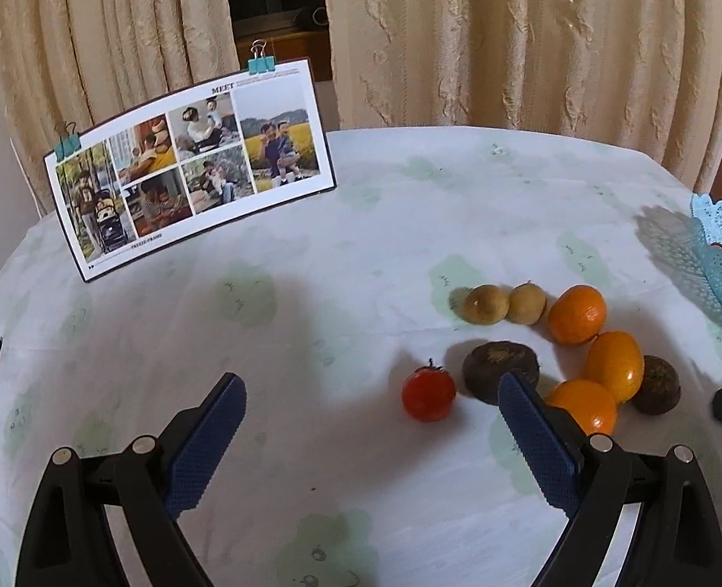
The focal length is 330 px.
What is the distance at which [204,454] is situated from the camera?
7.8cm

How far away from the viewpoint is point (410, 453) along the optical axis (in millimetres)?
148

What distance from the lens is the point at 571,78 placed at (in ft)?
1.525

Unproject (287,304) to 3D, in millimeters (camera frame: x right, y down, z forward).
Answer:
(-50, 8, 224)

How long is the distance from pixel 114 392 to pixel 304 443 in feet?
0.467

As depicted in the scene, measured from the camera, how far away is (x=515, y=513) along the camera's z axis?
0.119m

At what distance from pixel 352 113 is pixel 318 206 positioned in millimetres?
369

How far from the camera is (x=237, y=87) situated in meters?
0.252

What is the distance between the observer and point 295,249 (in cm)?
26.6

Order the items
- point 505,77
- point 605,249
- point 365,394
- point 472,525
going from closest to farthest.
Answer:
point 472,525
point 365,394
point 605,249
point 505,77

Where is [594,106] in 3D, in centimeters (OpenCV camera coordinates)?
(58.6, -46.8, 58.4)

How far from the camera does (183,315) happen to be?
0.223 meters

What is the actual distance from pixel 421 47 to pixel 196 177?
1.482 feet

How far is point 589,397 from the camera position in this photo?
0.126m

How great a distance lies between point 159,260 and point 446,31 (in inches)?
20.90

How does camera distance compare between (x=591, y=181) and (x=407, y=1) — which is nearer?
(x=591, y=181)

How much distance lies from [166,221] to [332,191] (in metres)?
0.172

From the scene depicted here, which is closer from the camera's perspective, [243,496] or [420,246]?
[243,496]

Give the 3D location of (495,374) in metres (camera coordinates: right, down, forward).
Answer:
(0.066, 0.040, 0.150)

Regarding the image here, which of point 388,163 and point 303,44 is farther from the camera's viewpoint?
point 303,44

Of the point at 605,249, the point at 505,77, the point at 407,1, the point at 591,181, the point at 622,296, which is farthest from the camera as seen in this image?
the point at 505,77

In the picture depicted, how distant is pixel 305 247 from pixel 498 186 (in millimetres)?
211

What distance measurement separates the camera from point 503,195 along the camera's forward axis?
0.307m
